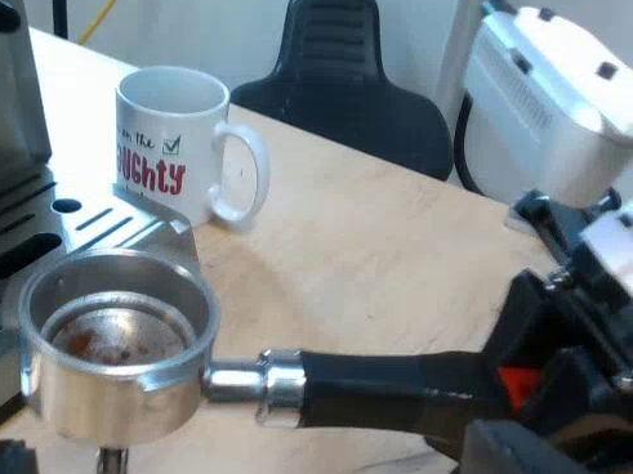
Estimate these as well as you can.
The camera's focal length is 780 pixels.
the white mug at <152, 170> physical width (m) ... 0.105
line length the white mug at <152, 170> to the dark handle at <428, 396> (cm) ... 33.9
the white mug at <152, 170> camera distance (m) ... 0.553
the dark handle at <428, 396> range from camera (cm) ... 26.4
